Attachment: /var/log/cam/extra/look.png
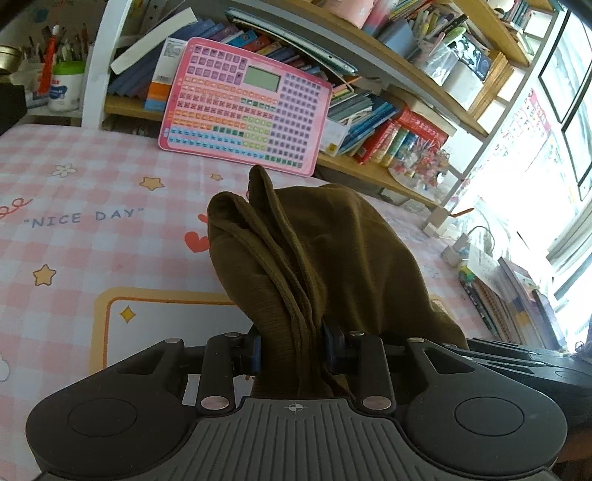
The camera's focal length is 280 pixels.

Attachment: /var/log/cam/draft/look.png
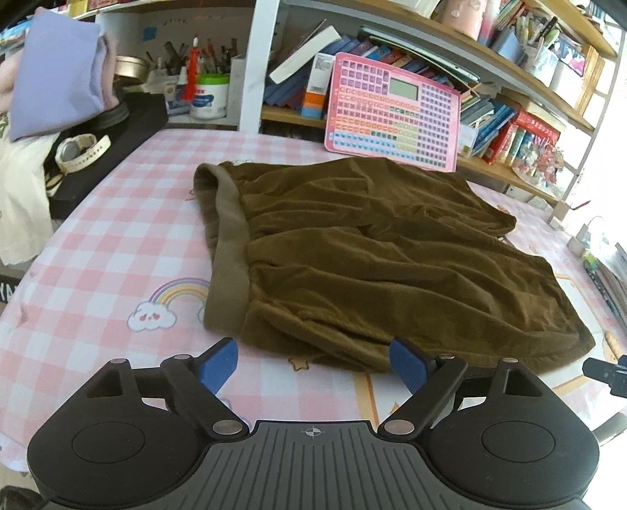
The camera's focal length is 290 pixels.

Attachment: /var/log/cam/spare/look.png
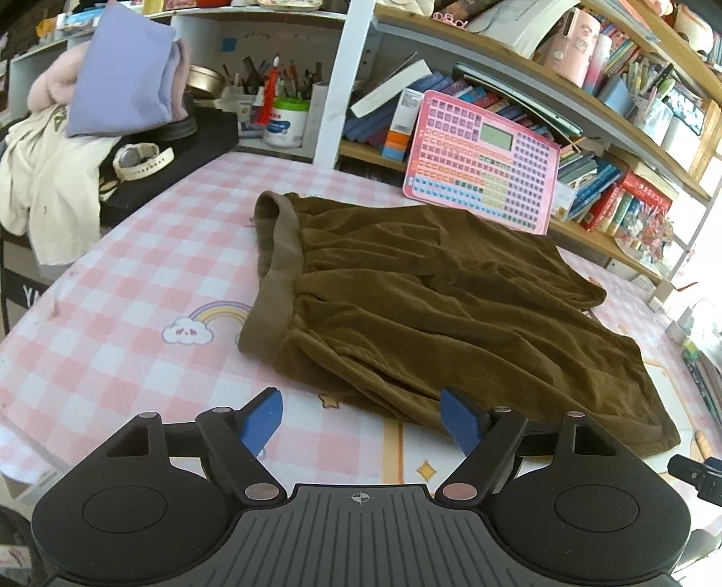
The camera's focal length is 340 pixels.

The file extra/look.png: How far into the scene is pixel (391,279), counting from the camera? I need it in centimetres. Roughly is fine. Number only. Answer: 17
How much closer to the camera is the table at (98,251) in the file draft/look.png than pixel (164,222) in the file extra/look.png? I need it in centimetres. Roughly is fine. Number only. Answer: 5
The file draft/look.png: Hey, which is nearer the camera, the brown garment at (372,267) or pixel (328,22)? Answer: brown garment at (372,267)
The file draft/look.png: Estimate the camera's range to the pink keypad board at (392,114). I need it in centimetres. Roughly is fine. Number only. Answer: 52
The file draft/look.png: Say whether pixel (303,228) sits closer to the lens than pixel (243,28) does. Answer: yes
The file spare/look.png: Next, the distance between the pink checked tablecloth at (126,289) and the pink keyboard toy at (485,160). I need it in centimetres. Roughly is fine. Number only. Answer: 59
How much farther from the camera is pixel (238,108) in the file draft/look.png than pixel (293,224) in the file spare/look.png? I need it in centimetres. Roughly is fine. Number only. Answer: 21
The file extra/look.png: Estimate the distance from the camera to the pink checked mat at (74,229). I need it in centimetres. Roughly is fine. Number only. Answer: 22
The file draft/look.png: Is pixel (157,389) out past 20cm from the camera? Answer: no
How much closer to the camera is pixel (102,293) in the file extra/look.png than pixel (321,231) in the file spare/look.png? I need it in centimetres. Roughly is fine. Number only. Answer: 15
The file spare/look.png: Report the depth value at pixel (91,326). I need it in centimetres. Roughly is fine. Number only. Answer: 21
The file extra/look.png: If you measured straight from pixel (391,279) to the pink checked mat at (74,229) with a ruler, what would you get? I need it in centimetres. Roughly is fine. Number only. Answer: 30
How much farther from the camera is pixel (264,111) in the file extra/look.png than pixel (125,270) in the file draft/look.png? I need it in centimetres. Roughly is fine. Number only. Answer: 23
